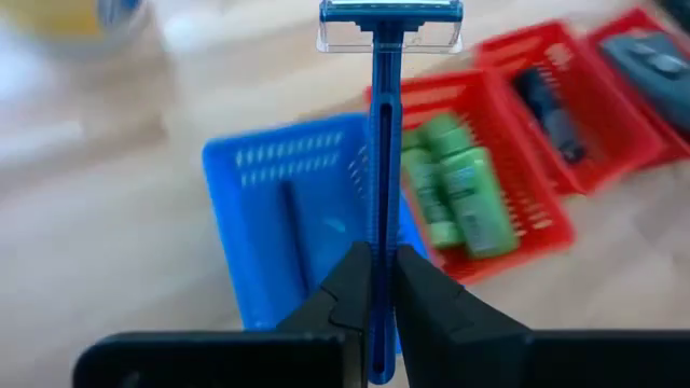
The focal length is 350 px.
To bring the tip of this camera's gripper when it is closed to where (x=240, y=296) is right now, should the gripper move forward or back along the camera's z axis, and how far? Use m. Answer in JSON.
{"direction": "forward", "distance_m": 0.081}

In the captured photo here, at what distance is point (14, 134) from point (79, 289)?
4.91 inches

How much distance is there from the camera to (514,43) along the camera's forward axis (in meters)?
0.316

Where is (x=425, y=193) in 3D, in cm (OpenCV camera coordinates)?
(5.9, -0.3, 26.9)

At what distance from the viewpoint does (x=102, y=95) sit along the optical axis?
271 millimetres

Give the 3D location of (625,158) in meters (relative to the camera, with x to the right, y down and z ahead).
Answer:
(0.254, -0.035, 0.316)

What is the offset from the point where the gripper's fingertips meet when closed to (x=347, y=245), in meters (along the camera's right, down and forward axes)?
(-0.010, 0.018, 0.161)

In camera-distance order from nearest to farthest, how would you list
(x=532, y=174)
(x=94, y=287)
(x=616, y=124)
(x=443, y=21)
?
(x=443, y=21)
(x=94, y=287)
(x=532, y=174)
(x=616, y=124)

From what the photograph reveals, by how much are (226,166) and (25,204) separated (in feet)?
0.463

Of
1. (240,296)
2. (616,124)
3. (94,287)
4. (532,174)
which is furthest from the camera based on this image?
(616,124)

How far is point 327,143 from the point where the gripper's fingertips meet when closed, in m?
0.164

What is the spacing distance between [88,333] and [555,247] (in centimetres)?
31.5

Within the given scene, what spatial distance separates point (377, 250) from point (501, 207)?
7.71 inches

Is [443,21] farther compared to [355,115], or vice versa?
[355,115]

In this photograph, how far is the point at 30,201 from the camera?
0.772 ft

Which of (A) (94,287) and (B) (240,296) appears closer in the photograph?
(B) (240,296)

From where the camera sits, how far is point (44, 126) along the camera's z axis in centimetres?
25.3

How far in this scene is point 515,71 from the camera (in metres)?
0.341

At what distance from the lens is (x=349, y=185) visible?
283 mm

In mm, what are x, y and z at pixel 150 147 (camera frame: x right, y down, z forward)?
(-152, -38, 266)

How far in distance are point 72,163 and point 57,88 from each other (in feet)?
0.213

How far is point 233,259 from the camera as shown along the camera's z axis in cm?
19.7

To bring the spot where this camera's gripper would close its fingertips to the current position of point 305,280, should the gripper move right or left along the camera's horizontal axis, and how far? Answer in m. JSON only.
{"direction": "left", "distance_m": 0.041}

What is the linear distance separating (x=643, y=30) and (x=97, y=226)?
1.715ft

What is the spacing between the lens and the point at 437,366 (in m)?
0.063

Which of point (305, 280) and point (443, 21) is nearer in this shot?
point (443, 21)

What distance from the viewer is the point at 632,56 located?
12.25 inches
